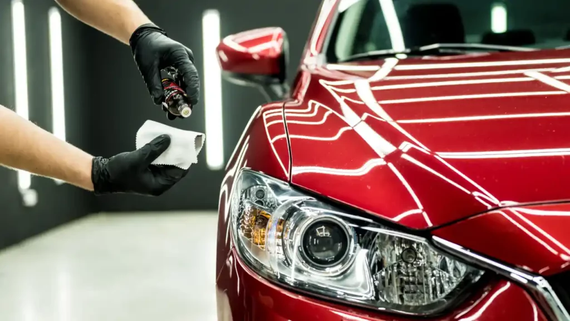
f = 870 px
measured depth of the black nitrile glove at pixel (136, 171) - 1.81 m
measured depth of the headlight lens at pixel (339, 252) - 1.34 m
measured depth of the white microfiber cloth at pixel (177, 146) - 1.80 m
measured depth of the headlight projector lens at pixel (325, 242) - 1.34 m
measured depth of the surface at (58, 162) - 1.80 m
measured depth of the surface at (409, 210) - 1.31 m
